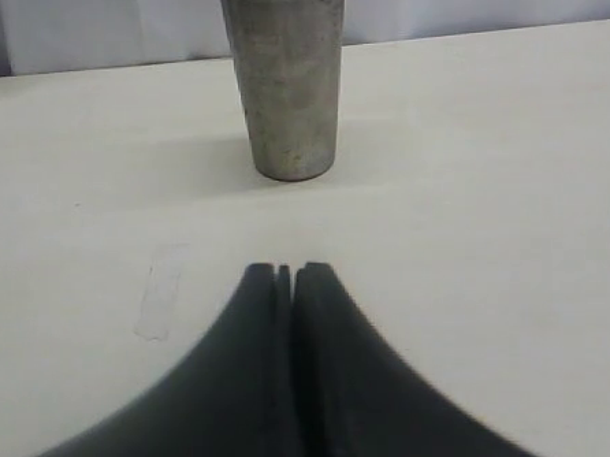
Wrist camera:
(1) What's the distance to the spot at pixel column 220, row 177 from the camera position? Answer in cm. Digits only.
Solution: 50
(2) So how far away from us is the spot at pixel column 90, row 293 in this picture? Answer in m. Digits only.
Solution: 0.41
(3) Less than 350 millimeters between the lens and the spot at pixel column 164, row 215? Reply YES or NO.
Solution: NO.
